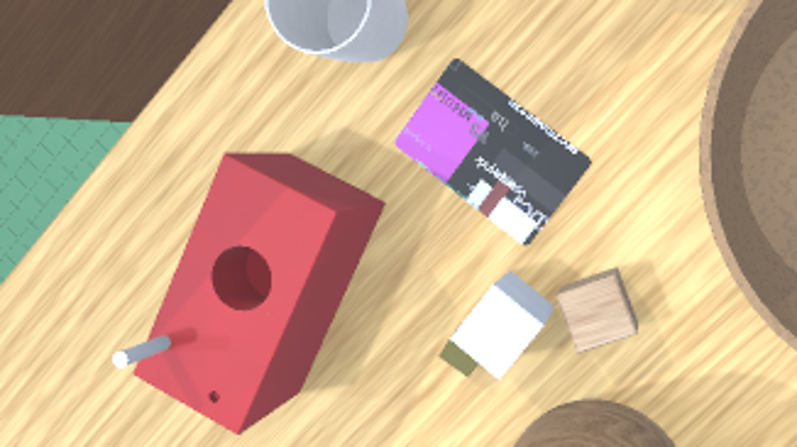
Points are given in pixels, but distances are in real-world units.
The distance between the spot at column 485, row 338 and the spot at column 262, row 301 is 108 millimeters.
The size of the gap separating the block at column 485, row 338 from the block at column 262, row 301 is 65 millimeters.
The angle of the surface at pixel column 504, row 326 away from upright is 90 deg.
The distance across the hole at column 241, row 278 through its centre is 29 millimeters.
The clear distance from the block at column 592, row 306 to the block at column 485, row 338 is 7 millimeters.
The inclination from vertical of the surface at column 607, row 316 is 90 deg.
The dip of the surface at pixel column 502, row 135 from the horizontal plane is 0 deg.
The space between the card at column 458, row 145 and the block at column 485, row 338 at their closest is 14 millimeters.
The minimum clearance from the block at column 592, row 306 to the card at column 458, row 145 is 26 millimeters.
